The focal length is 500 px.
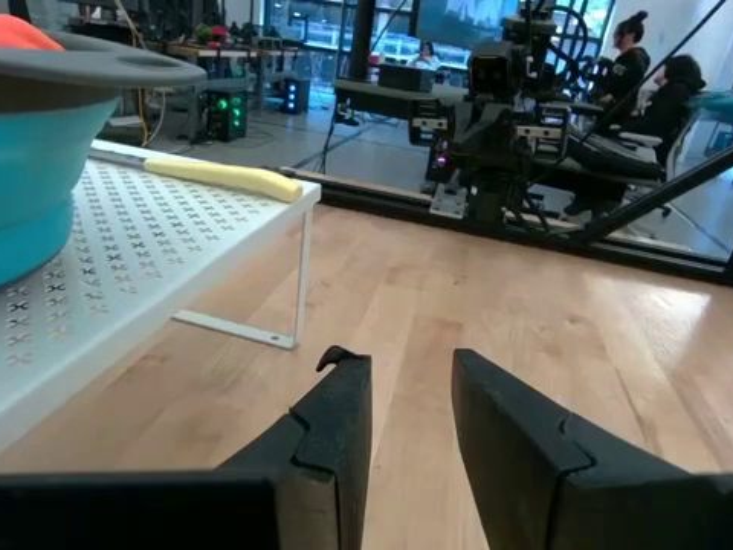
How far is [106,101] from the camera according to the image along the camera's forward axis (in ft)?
0.503

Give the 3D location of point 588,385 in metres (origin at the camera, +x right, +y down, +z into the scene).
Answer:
(0.188, 0.094, 0.417)

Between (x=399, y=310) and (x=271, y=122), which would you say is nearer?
(x=399, y=310)

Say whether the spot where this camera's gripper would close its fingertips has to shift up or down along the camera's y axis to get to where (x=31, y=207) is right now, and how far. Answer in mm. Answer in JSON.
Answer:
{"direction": "up", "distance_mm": 41}

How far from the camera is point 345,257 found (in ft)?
1.947

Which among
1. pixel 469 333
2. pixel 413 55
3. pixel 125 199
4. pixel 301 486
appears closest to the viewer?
pixel 301 486

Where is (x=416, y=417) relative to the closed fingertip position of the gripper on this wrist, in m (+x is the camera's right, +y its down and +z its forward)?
(0.026, 0.081, 0.240)

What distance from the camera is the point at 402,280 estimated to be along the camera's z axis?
1.825 ft

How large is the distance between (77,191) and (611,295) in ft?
1.874

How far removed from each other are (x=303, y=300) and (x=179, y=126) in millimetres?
5113

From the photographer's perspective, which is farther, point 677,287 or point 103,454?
point 677,287

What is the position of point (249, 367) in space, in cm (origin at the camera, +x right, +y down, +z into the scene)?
(-8.9, 7.0, 37.4)

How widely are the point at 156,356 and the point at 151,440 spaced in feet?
0.292

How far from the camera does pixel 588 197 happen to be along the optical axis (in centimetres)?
107.5

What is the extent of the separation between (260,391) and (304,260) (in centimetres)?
10.1

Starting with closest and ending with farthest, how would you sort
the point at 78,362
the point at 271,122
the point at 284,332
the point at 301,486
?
the point at 301,486 < the point at 78,362 < the point at 284,332 < the point at 271,122

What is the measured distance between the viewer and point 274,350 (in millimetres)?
400

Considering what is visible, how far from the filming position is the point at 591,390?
1.348 ft

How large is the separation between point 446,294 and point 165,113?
508.8 centimetres

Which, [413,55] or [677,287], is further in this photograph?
[413,55]

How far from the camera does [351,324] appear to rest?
1.487ft

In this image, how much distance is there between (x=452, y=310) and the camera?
50.6 cm

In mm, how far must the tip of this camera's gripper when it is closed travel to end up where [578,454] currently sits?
50

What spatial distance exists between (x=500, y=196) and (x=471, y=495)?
0.522m

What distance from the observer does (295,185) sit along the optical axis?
1.017ft

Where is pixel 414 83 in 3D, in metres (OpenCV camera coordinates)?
(0.117, -0.465, 1.202)

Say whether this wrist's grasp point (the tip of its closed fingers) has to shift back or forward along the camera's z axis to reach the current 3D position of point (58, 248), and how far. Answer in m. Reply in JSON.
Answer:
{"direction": "forward", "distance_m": 0.073}
